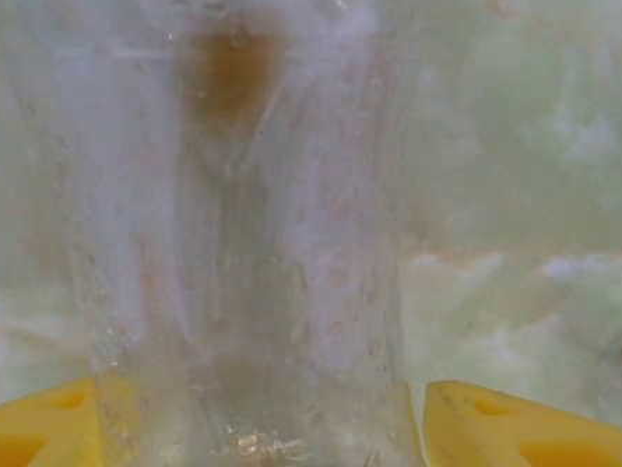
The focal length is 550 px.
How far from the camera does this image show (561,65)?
12.4 cm

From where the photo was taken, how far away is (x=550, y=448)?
0.072 metres

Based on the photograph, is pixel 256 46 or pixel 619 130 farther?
pixel 619 130

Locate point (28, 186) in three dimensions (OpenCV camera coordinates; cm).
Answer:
(-5.9, -1.0, 10.9)

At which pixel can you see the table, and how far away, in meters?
(554, 143), 0.127 meters

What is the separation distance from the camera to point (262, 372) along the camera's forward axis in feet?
0.336

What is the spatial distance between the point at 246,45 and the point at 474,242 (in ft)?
0.218

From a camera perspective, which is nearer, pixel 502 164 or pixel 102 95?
pixel 102 95

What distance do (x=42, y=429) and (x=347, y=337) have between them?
59 mm

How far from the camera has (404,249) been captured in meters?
0.124

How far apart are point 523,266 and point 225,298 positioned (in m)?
0.070

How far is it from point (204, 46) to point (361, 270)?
0.054m

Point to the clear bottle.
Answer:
[246, 213]

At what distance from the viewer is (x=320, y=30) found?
0.105 meters

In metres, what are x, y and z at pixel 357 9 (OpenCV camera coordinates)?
(0.009, -0.045, 0.109)

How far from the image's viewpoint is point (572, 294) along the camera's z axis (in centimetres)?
13.3

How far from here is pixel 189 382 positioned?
0.099m

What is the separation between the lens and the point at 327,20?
4.16 inches
